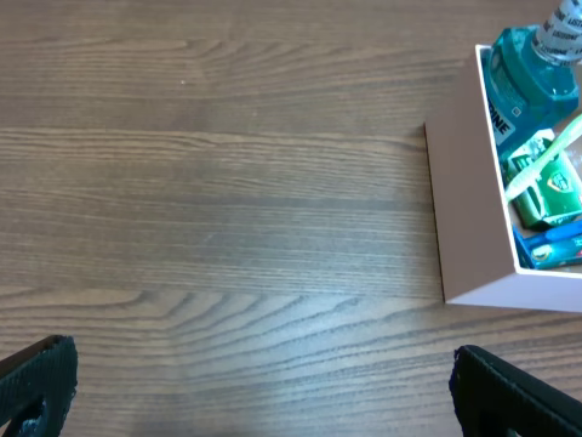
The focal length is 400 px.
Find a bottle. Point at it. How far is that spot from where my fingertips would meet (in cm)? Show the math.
Where the fingertips would meet: pixel (258, 359), depth ≈ 9.5 cm
Bottle: pixel (536, 52), depth ≈ 25.3 cm
Forward = object depth - fingertip depth = 25.3 - 9.5 = 15.8 cm
Right of the fingertips ≈ 17.9 cm
Down from the fingertips ≈ -14.2 cm
Total distance = √(forward² + right² + down²) = √(15.8² + 17.9² + (-14.2)²) = 27.8 cm
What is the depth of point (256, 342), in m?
0.317
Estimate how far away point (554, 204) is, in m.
0.339
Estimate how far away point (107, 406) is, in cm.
29.8
